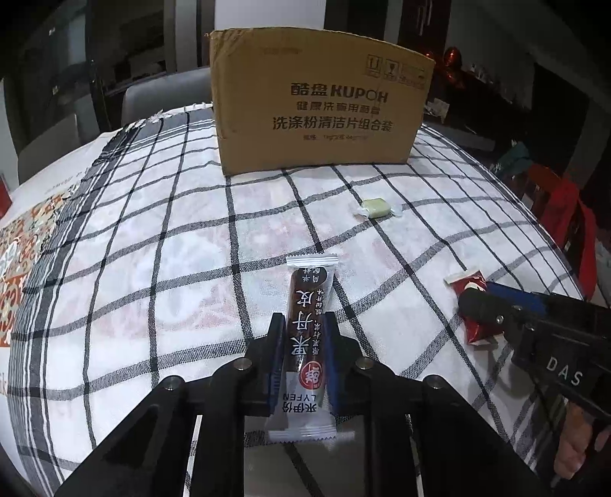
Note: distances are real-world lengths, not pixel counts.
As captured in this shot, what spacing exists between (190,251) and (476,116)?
358.6 cm

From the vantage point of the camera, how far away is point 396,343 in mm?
127

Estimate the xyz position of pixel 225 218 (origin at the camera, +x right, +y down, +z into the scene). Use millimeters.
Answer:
(-64, -34, 185)

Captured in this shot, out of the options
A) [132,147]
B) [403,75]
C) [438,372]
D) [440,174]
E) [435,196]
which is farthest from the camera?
[132,147]

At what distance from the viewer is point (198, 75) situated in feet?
1.479

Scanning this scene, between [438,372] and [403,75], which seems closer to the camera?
[438,372]

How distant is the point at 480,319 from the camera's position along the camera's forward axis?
109mm

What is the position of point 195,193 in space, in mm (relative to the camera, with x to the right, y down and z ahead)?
(-105, -65, 207)

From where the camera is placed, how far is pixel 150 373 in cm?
10.3

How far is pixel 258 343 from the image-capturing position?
0.309ft

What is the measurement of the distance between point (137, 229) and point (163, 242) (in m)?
0.040

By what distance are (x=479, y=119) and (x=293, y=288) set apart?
363.2 centimetres

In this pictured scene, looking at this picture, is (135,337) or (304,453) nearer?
(304,453)

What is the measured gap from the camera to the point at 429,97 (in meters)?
1.880

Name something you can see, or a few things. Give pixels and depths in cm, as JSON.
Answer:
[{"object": "cardboard box", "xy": [321, 103], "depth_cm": 18.7}, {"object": "brown snack bar", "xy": [306, 337], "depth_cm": 11.3}]

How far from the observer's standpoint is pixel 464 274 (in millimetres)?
154

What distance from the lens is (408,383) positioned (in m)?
0.070

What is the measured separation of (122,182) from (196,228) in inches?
6.74
